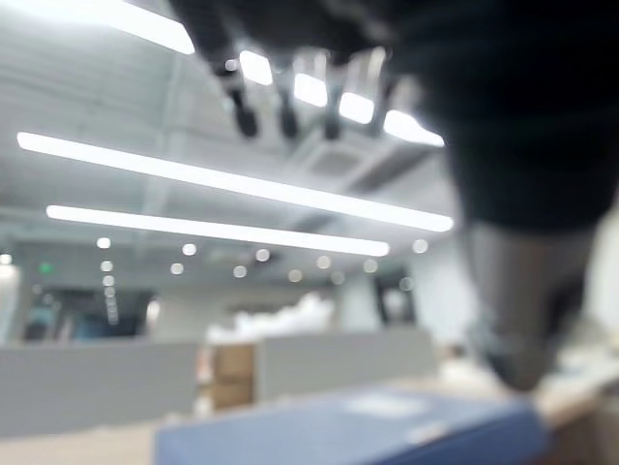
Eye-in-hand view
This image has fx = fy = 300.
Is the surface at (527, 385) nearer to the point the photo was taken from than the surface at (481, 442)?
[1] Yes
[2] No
[1]
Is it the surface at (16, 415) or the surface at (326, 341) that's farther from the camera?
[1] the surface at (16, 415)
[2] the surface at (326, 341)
[2]
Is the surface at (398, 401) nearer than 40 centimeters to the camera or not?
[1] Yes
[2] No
[1]
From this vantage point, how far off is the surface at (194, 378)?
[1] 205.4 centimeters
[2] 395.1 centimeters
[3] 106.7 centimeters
[3]
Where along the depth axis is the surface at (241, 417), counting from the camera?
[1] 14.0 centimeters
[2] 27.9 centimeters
[2]
